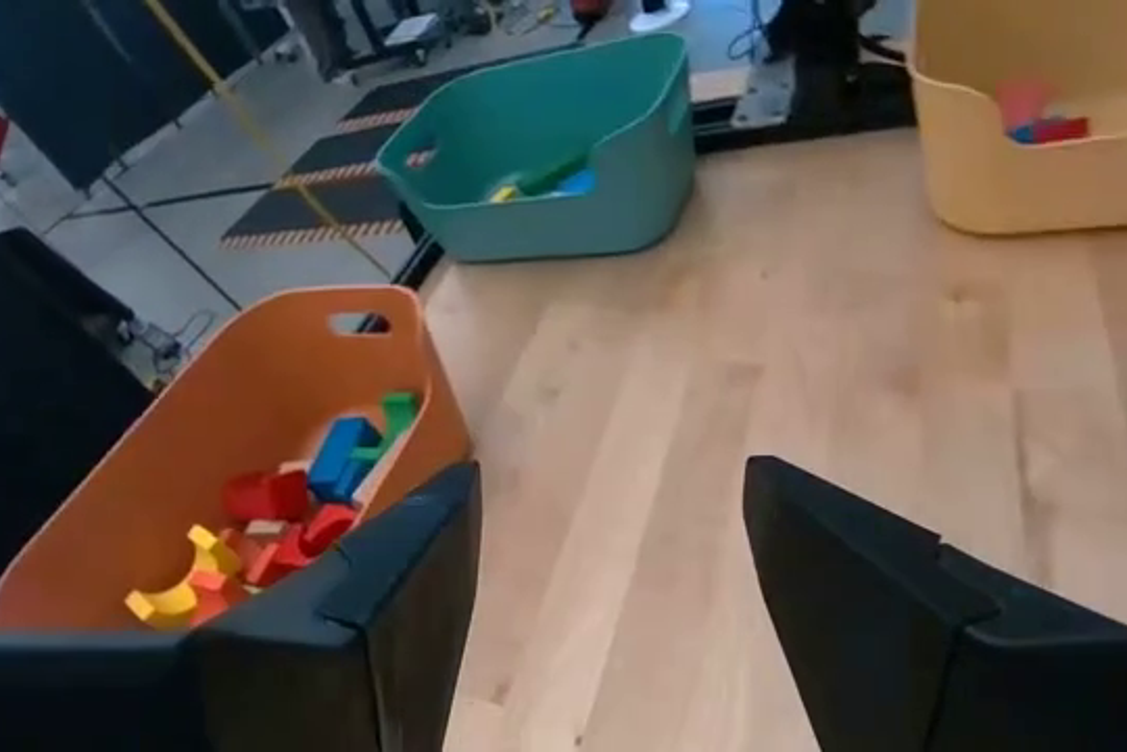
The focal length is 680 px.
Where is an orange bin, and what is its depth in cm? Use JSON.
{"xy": [286, 372], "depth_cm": 52.7}
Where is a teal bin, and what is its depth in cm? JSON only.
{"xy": [556, 113], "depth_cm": 68.2}
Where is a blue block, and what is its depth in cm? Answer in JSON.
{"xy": [353, 431], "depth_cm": 50.4}
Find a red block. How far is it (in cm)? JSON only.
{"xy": [264, 494], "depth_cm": 46.3}
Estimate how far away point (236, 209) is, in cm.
359.1
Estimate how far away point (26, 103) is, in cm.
421.2
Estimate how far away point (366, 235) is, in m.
2.78
